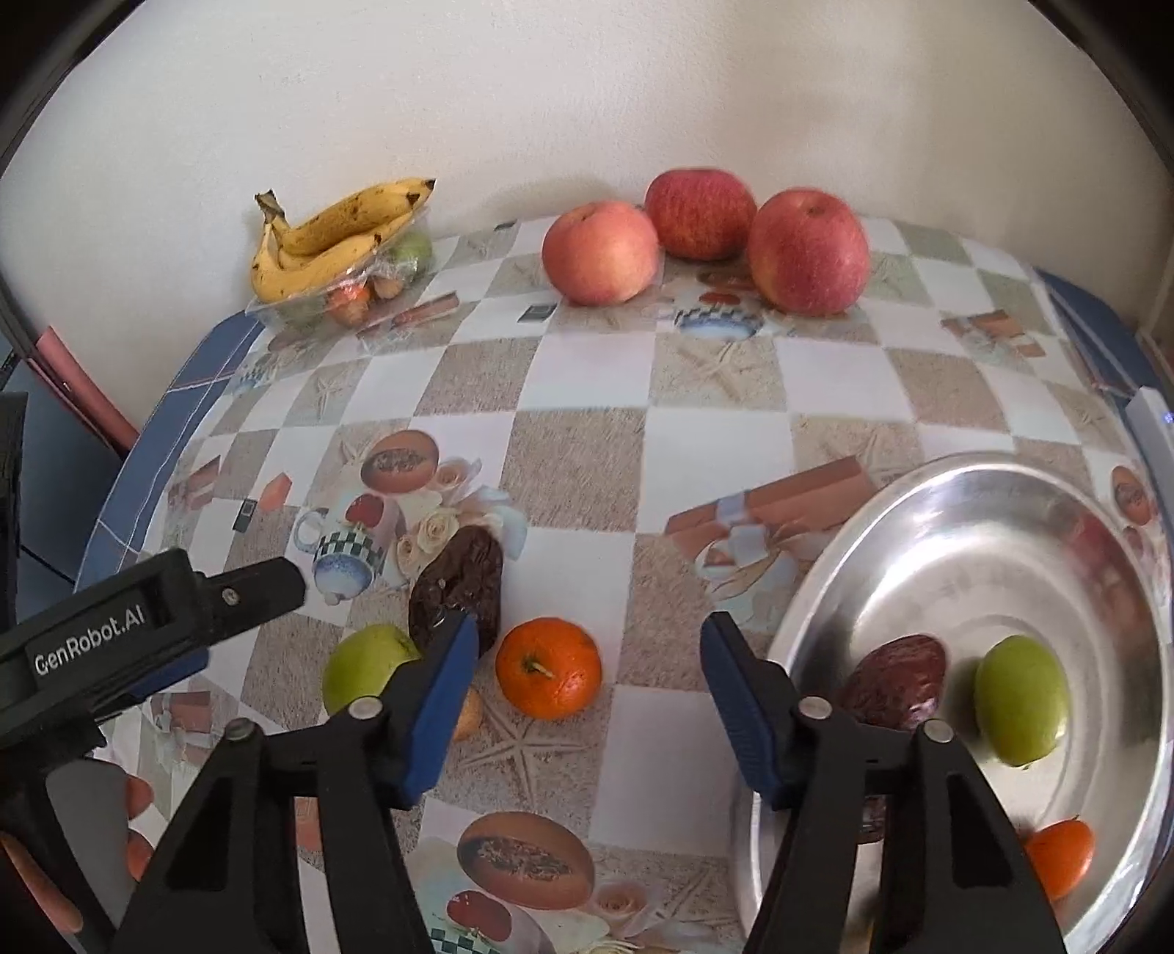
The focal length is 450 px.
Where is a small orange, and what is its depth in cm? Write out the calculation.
Position in the image: (548, 666)
Edge pixels: (494, 669), (602, 669)
Size in the image = 602 - 494 = 108 px
Actual size ≈ 3.7 cm
Depth = focal length * actual size / size in the image = 450 * 3.7 / 108 = 15.4 cm
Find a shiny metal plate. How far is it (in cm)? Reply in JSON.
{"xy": [953, 514], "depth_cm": 13.9}
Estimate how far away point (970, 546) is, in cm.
14.1
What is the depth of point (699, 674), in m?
0.15
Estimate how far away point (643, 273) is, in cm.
24.7
